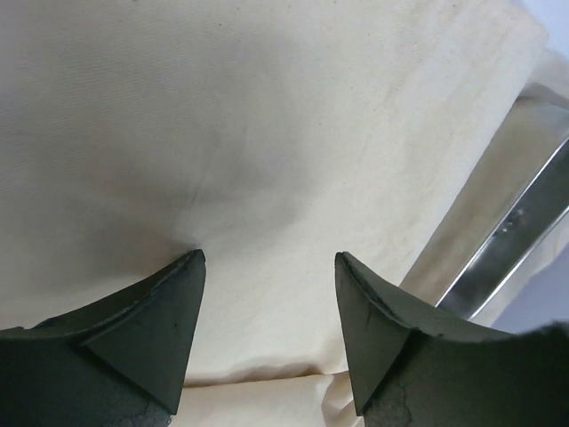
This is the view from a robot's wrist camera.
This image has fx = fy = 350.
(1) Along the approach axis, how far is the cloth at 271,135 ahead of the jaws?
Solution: 3.0 centimetres along the approach axis.
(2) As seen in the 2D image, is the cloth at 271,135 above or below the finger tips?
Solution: In the 2D image, the cloth at 271,135 is above the finger tips.
